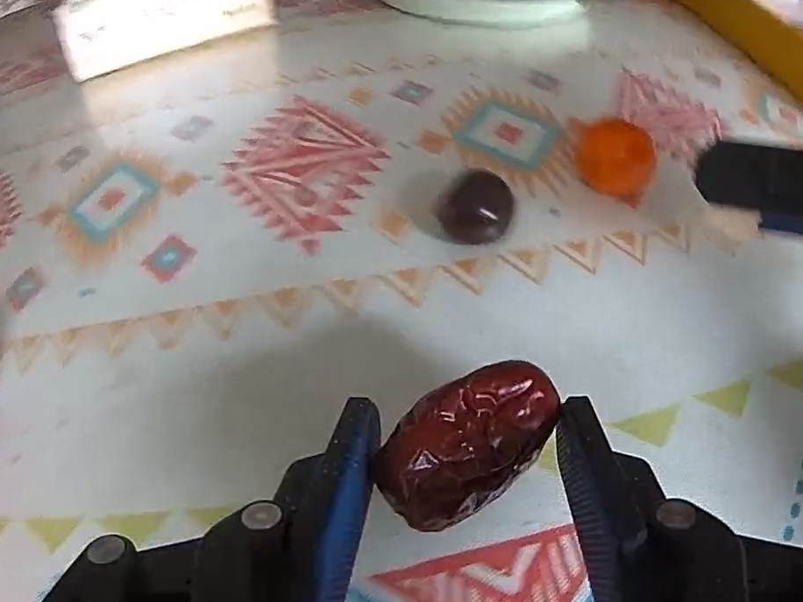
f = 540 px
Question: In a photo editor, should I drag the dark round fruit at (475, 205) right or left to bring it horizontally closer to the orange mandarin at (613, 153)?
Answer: Right.

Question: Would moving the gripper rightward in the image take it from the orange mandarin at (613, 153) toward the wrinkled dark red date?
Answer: No.

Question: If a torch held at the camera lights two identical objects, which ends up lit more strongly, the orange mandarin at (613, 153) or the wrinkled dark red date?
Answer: The wrinkled dark red date.

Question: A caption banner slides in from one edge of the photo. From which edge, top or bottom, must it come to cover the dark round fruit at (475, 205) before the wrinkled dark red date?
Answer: Top.

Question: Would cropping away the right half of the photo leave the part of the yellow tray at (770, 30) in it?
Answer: No.

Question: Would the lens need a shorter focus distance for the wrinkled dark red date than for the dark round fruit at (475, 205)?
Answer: Yes.

